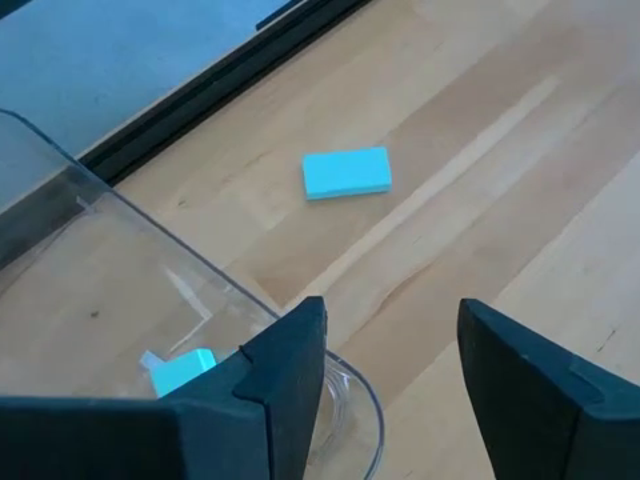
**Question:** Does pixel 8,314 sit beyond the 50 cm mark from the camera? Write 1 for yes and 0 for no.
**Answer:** 0

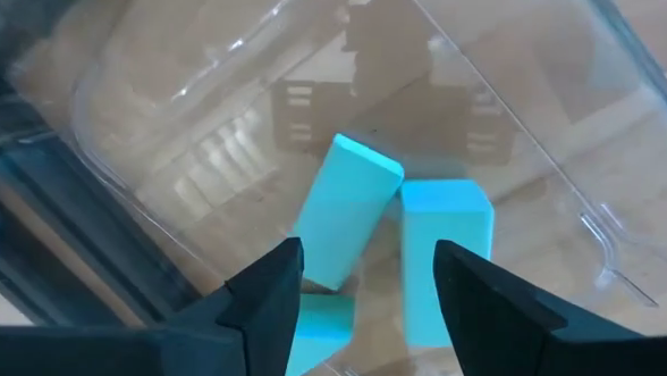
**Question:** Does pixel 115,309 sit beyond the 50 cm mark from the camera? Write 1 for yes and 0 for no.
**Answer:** 0

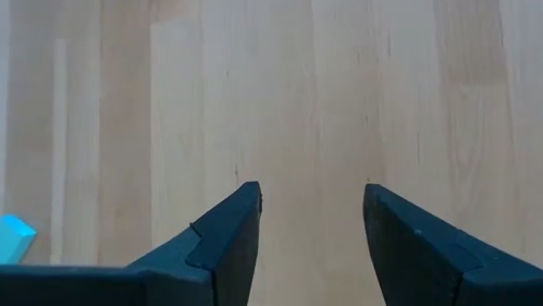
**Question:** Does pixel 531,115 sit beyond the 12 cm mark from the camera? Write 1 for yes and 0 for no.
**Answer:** 1

